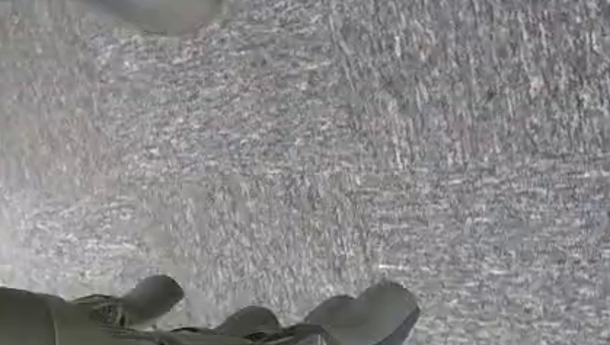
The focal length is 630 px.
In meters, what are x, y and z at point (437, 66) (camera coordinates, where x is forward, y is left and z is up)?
(0.716, -0.142, 0.114)

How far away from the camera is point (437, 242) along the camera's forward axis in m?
0.774

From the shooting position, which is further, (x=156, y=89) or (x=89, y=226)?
(x=89, y=226)

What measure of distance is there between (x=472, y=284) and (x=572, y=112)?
230 millimetres

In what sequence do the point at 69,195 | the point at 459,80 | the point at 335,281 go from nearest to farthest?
the point at 459,80 < the point at 335,281 < the point at 69,195

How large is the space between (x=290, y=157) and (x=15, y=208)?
829 mm

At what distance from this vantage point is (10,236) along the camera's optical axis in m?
1.436

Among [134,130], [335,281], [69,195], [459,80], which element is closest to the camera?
[459,80]

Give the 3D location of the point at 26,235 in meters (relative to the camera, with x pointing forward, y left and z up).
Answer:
(1.385, 0.640, -0.143)

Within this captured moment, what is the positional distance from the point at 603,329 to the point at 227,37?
0.581m

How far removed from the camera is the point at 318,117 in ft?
2.705

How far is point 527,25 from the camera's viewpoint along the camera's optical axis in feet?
2.141

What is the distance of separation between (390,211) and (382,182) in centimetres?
3.9

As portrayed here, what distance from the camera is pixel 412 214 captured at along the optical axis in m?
0.783

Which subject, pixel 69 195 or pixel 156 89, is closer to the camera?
pixel 156 89

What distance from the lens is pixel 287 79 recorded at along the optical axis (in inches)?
32.95

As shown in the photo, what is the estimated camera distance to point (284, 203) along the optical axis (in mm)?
898

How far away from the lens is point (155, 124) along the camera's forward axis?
3.323ft

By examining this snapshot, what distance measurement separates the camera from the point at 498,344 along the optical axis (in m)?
0.763

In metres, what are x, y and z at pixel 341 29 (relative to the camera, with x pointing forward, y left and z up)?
(0.771, -0.040, 0.168)

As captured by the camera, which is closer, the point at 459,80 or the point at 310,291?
the point at 459,80

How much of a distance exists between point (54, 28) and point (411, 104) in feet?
2.272

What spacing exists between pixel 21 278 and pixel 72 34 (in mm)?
693
